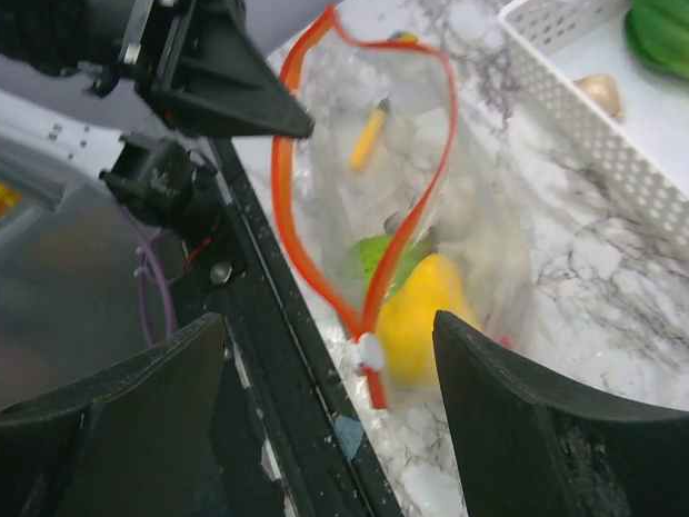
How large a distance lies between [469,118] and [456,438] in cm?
44.3

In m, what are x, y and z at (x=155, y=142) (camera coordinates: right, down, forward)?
(-0.201, -0.123, 0.462)

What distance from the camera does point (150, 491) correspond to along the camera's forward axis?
9.2 centimetres

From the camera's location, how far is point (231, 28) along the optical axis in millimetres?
256

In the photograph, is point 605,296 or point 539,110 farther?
point 539,110

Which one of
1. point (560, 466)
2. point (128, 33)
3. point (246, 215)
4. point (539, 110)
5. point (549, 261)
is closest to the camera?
point (560, 466)

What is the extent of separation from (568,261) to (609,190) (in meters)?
0.080

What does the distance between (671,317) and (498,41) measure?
1.198 ft

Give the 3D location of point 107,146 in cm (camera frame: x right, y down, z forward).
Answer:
(-24.6, -11.6, 44.9)

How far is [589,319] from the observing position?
0.363 meters

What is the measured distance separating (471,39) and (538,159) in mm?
202

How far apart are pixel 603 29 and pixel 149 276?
2.026 ft

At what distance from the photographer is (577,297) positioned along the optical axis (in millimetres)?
374

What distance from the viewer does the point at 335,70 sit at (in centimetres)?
61.3

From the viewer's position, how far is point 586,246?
38.8 centimetres

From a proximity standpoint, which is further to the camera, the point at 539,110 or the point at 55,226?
the point at 55,226

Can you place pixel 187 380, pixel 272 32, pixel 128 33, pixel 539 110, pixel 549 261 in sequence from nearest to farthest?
pixel 187 380 → pixel 128 33 → pixel 549 261 → pixel 539 110 → pixel 272 32

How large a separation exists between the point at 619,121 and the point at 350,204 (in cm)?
28.4

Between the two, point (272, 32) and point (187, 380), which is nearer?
point (187, 380)

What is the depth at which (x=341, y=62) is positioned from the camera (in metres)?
0.615

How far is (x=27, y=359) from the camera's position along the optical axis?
0.610 meters

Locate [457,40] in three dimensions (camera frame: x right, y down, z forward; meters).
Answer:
(0.142, -0.274, 0.548)

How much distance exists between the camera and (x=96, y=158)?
44.5cm
